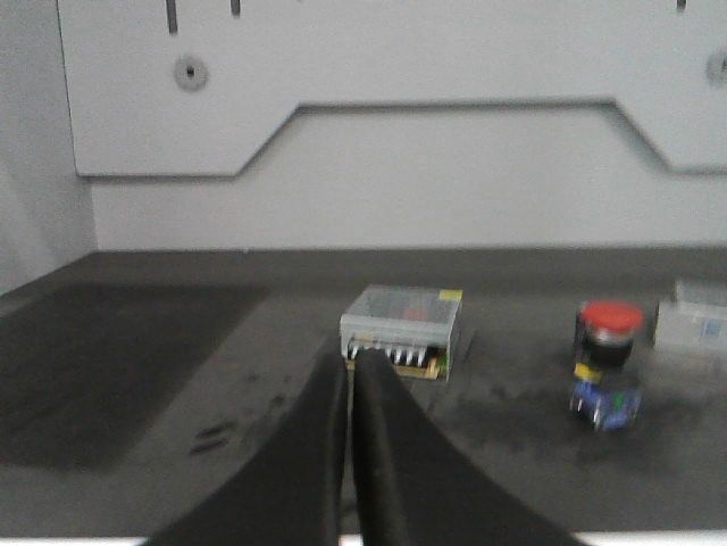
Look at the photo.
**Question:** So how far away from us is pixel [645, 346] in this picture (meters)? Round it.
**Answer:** 0.53 m

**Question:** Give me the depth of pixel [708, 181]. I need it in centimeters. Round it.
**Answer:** 96 cm

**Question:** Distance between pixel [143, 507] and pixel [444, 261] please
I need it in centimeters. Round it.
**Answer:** 64 cm

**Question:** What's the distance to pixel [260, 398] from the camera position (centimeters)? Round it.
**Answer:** 43 cm

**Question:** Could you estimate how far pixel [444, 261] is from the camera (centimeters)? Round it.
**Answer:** 88 cm

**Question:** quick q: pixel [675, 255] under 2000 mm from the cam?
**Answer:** yep

